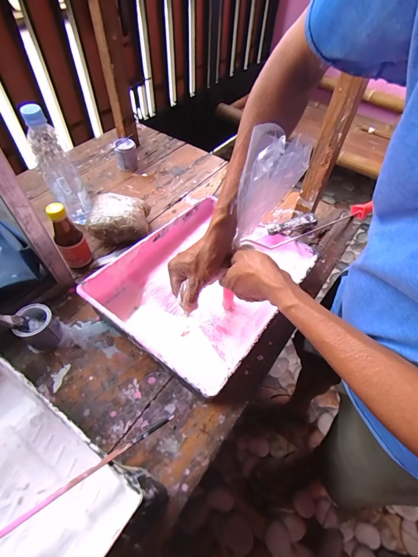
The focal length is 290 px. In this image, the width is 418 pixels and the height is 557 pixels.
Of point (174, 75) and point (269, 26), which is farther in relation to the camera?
point (269, 26)

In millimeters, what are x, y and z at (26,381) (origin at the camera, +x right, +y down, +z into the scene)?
(-242, 137, 379)

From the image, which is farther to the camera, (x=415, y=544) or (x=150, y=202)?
(x=415, y=544)

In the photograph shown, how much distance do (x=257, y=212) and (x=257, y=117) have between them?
110 millimetres

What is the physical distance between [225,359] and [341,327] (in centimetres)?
24.0

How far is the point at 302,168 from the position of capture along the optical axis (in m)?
0.34

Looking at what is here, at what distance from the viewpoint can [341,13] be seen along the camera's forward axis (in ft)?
0.82

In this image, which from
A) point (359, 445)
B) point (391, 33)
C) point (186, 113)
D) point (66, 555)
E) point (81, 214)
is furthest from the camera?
point (186, 113)

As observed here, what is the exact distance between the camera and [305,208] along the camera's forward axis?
61.0 cm

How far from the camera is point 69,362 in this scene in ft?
1.52

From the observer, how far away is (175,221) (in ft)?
1.92

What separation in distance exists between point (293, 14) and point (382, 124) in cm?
106.5

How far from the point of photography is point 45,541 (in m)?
0.31

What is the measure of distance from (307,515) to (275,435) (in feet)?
0.80

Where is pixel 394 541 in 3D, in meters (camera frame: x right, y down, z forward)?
(0.585, 0.828, 0.896)

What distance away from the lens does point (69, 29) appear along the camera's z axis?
1.12m

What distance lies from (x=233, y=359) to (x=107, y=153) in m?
0.70

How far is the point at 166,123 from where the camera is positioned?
168.3 cm

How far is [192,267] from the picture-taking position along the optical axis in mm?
392

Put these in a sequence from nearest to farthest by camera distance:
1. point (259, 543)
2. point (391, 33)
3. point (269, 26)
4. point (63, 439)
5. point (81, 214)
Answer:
point (391, 33) < point (63, 439) < point (81, 214) < point (259, 543) < point (269, 26)

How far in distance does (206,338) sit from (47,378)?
0.26 m

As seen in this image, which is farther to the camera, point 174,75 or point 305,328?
point 174,75

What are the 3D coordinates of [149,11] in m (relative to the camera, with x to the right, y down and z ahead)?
(-0.268, -1.202, 1.302)
